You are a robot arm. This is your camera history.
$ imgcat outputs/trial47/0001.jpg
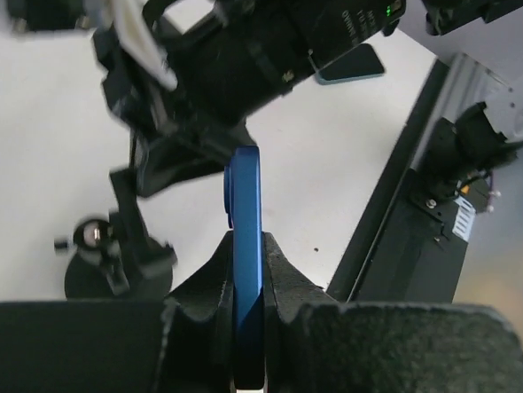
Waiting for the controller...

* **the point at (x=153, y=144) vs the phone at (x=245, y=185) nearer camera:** The phone at (x=245, y=185).
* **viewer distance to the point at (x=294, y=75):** 18.3 cm.
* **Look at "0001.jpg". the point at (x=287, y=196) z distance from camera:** 48.3 cm.
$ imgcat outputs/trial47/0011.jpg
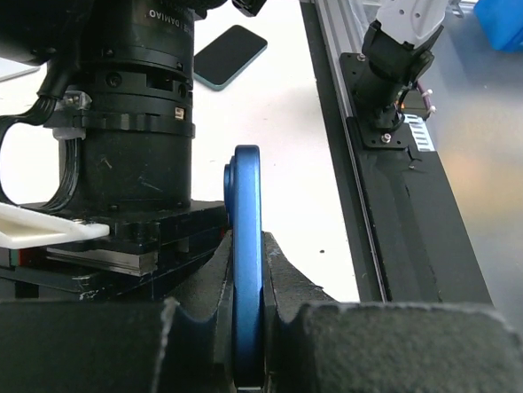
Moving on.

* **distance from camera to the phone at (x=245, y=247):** 9.5 cm.
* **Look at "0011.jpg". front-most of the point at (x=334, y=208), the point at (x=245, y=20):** The point at (x=334, y=208).
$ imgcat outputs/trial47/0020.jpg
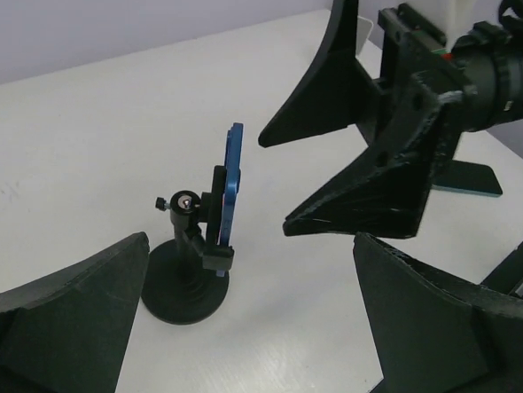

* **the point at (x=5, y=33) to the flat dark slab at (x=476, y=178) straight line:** 82.3 cm.
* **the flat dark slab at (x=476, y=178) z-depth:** 62.4 cm.
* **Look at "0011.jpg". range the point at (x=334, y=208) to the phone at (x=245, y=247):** 37.7 cm.
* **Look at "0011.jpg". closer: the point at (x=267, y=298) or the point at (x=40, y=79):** The point at (x=267, y=298).
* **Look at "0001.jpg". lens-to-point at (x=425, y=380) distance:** 3.0 cm.
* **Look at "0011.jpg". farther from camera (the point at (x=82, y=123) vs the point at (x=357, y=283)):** The point at (x=357, y=283).
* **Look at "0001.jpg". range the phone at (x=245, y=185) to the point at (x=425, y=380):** 7.9 cm.
